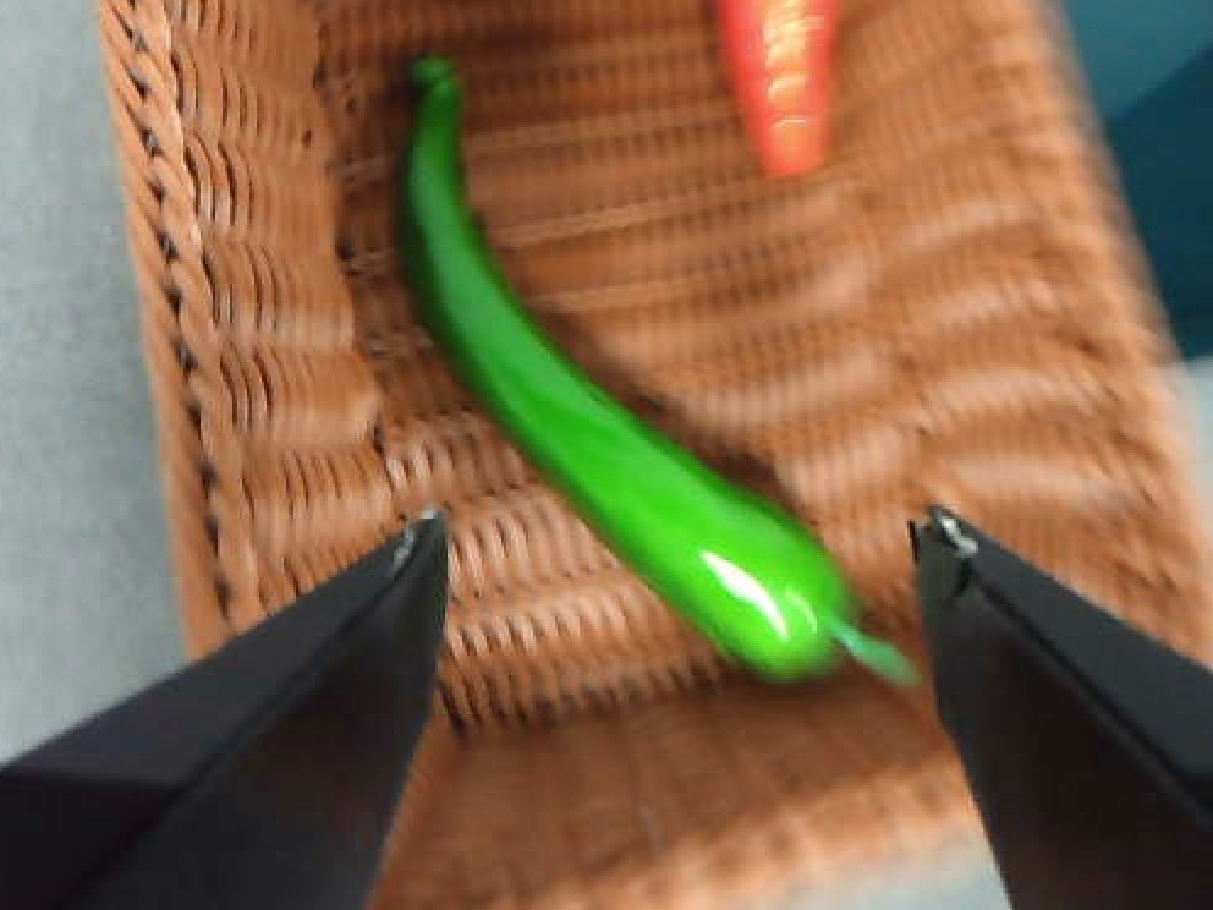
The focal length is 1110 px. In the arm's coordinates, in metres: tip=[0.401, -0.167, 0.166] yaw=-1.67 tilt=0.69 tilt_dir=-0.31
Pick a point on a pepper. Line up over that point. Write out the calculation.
Pepper: at (712, 544)
Going straight down, the gripper lands at: (592, 614)
Gap right in the picture ≈ 0.022 m
Gap up in the picture ≈ 0.011 m
Picture right, in the arm's axes = (cos(yaw), sin(yaw)) = (cos(-1.67), sin(-1.67)) = (-0.099, -0.995)
Picture up, in the arm's axes = (-sin(yaw), cos(yaw)) = (0.995, -0.099)
Move = gap right * picture right + gap up * picture up = 0.022 * (-0.099, -0.995) + 0.011 * (0.995, -0.099) = (0.009, -0.023) m
Target = tip + move = (0.401, -0.167) + (0.009, -0.023) = (0.410, -0.190) m
Length of the move = sqrt(0.009^2 + (-0.023)^2) = 0.025 m
Lined up already (within 0.02 m)? 0.025 >= 0.02, so no
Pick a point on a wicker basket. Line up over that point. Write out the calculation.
Wicker basket: at (888, 333)
Going straight down, the gripper lands at: (592, 614)
Gap right in the picture ≈ 0.074 m
Gap up in the picture ≈ 0.069 m
Picture right, in the arm's axes = (cos(yaw), sin(yaw)) = (cos(-1.67), sin(-1.67)) = (-0.099, -0.995)
Picture up, in the arm's axes = (-sin(yaw), cos(yaw)) = (0.995, -0.099)
Move = gap right * picture right + gap up * picture up = 0.074 * (-0.099, -0.995) + 0.069 * (0.995, -0.099) = (0.061, -0.080) m
Target = tip + move = (0.401, -0.167) + (0.061, -0.080) = (0.462, -0.247) m
Length of the move = sqrt(0.061^2 + (-0.080)^2) = 0.101 m
Lined up already (within 0.02 m)? 0.101 >= 0.02, so no
